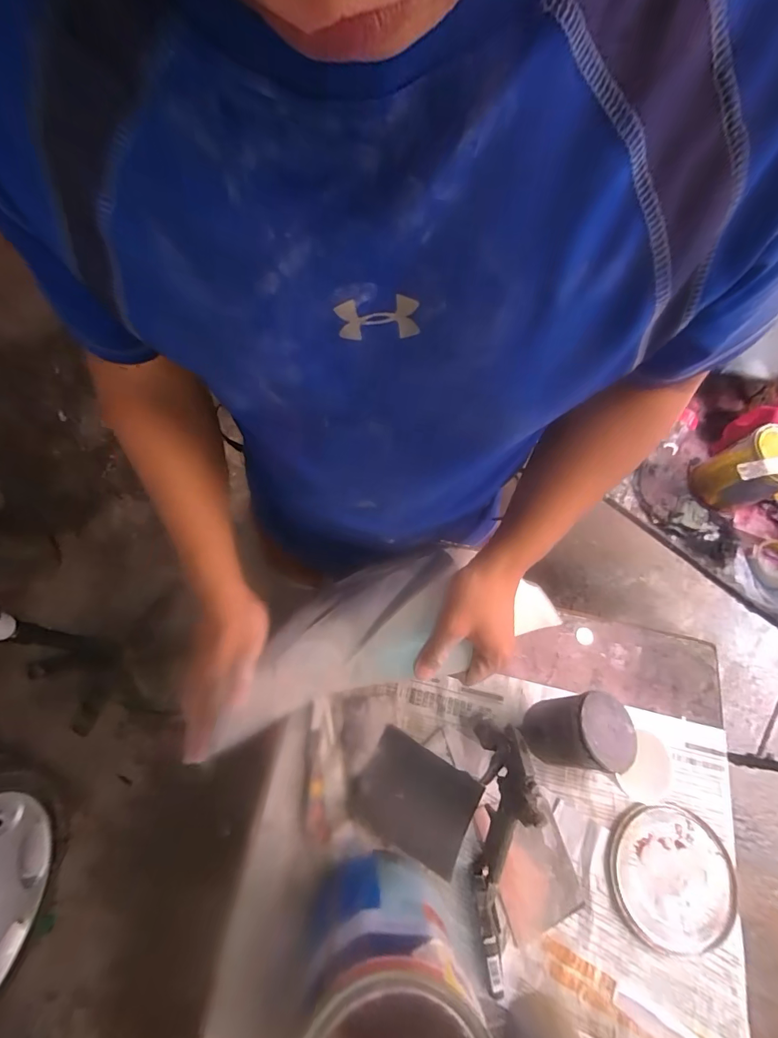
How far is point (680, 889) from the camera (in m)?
0.513
